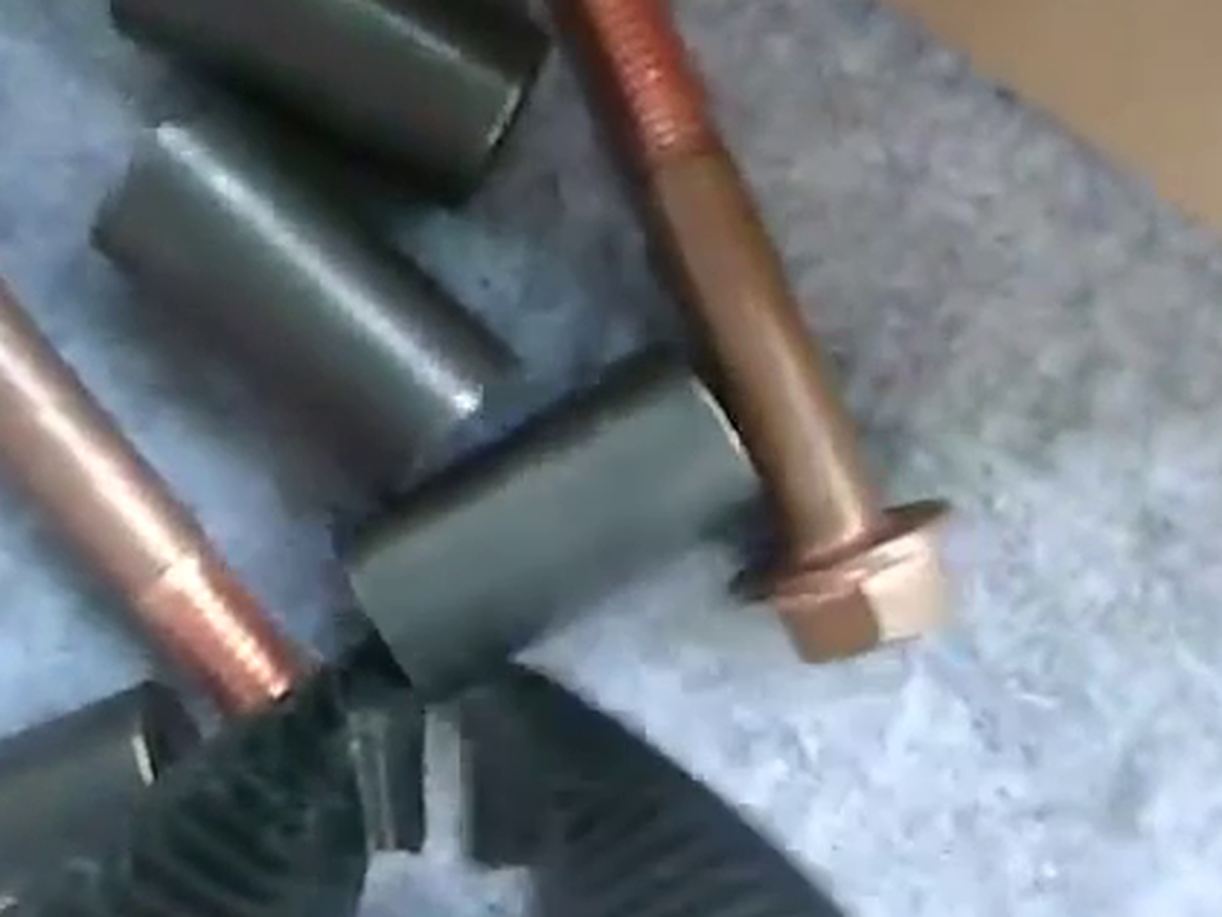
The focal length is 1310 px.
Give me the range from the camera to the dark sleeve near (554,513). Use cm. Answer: 11.0 centimeters
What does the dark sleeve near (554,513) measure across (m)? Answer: 0.016 meters
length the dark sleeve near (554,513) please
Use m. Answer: 0.034 meters
